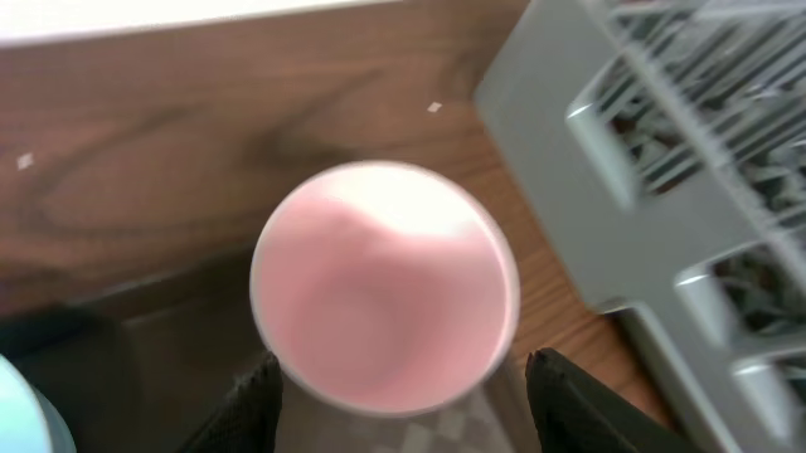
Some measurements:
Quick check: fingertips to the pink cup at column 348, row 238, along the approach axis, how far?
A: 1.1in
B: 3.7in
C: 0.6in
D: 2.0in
D: 2.0in
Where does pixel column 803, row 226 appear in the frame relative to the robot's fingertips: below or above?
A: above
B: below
A: above
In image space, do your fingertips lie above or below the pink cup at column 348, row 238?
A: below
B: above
A: below
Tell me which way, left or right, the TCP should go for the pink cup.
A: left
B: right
A: left
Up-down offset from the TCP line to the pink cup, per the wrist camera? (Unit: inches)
Up by 0.3in.
